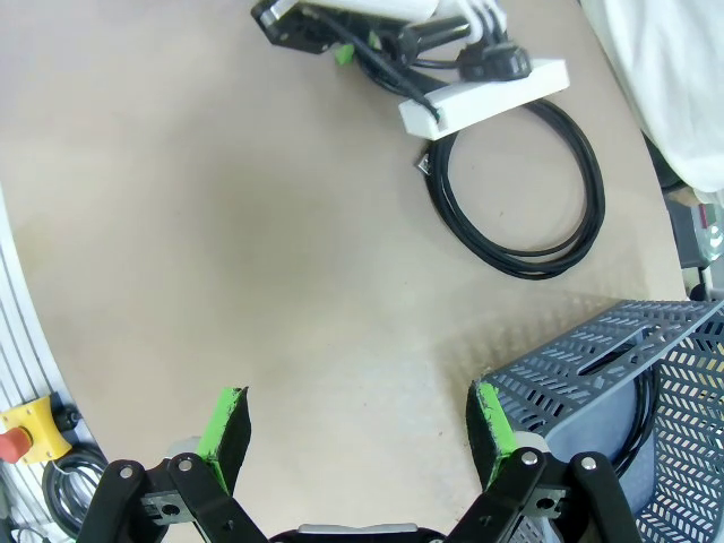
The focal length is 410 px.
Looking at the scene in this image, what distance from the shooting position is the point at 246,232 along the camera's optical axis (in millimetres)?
291

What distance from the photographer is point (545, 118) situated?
0.317 meters

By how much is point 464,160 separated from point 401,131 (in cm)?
5.6

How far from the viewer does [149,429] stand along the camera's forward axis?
28.7 centimetres

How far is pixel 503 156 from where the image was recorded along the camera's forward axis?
0.316 metres

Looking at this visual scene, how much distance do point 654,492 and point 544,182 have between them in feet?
1.323

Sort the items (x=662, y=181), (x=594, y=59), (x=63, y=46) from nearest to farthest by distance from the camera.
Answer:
(x=63, y=46), (x=594, y=59), (x=662, y=181)

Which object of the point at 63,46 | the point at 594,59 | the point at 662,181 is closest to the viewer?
the point at 63,46

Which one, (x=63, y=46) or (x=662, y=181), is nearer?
(x=63, y=46)

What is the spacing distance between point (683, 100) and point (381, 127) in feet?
1.028

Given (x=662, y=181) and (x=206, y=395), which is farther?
(x=662, y=181)

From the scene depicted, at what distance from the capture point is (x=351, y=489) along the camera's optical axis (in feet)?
1.029

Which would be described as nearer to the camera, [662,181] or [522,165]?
[522,165]

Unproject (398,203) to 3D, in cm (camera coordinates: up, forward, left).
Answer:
(6.0, 30.6, -2.7)

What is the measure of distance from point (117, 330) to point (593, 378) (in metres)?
0.347

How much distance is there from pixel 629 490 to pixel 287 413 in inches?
15.61

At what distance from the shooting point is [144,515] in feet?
0.260

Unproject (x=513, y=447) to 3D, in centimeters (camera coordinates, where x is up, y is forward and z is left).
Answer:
(-4.2, 9.4, -3.9)

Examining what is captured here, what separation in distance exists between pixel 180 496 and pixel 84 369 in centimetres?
27.0

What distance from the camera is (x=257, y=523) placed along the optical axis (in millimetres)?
306

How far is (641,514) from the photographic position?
355mm

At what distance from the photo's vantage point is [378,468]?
1.036 ft

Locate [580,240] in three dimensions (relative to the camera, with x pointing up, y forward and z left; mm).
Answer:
(37, 326, -194)
